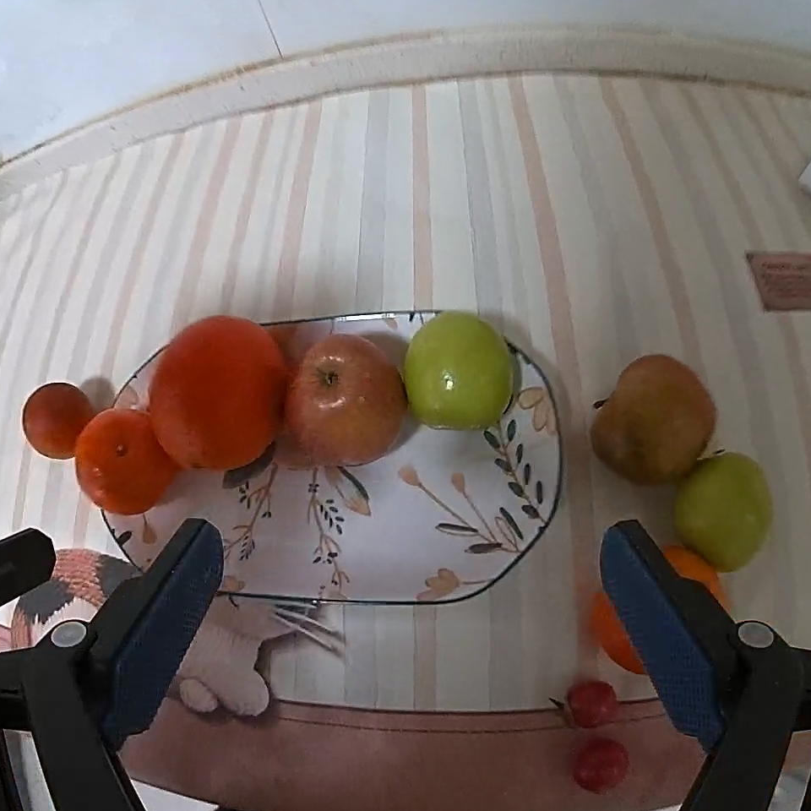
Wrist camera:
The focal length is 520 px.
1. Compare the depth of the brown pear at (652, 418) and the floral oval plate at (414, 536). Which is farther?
That's the floral oval plate.
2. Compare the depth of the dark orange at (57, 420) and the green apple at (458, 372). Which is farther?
That's the dark orange.
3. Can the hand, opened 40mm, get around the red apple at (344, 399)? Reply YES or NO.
NO
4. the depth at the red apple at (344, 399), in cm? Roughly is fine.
It's roughly 24cm from the lens.
